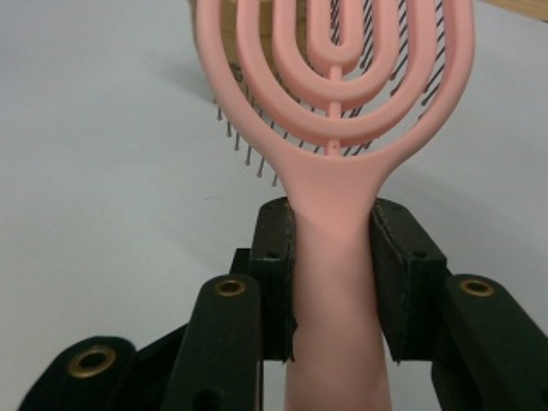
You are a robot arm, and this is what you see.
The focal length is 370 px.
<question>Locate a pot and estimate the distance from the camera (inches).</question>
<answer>I can't tell, because I don't see any pot.</answer>
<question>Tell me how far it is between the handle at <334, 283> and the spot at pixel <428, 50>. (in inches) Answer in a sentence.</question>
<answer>Taking depth into account, the handle at <334, 283> and the spot at pixel <428, 50> are 2.2 in apart.</answer>
